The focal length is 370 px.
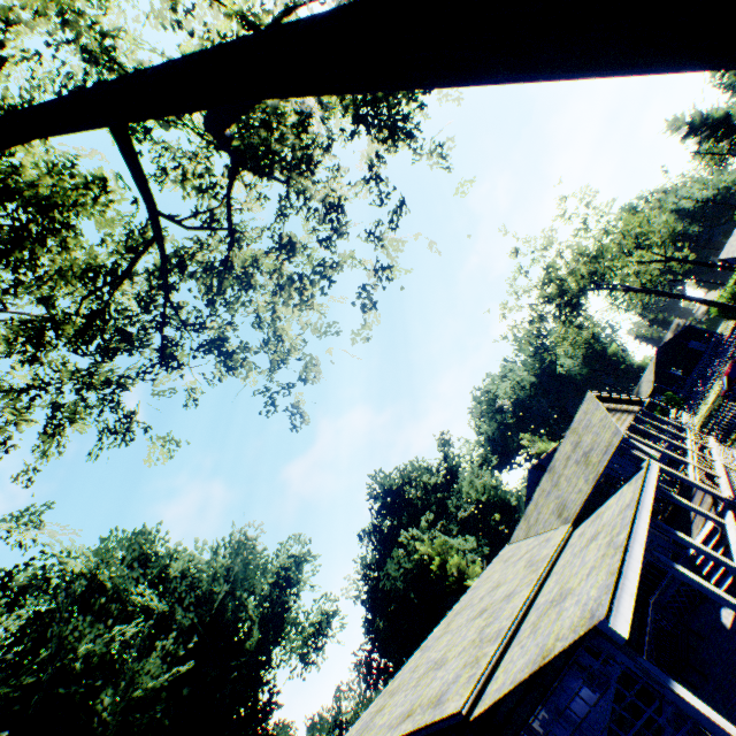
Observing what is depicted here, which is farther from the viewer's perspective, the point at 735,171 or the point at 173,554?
the point at 735,171

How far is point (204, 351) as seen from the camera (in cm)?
912

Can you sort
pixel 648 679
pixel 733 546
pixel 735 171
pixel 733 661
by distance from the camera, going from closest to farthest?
pixel 648 679
pixel 733 661
pixel 733 546
pixel 735 171

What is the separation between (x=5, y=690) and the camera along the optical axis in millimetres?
22219

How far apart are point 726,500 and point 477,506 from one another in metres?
37.8

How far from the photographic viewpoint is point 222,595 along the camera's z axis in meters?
30.8

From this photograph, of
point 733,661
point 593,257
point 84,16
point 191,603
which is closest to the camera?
point 84,16

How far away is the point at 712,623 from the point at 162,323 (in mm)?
18105

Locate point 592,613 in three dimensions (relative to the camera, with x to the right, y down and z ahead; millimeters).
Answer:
(3847, 4201, 6297)

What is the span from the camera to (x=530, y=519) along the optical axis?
2025cm

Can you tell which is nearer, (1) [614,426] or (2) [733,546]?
(2) [733,546]

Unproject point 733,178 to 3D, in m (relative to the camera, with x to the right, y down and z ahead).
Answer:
(73.61, -38.14, 74.19)

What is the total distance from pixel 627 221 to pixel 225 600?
51.4m

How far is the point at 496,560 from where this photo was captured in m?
20.4

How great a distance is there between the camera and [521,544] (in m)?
19.0

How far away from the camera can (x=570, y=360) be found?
7975 cm

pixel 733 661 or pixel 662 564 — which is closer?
pixel 662 564

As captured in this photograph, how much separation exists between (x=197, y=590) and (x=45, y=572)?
37.6 feet

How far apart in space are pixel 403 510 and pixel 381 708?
151ft

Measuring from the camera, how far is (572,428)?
1955cm

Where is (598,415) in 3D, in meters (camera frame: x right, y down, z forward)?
(10.49, 2.17, 16.75)

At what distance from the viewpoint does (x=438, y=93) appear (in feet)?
38.1

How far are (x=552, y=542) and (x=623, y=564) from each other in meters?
8.02
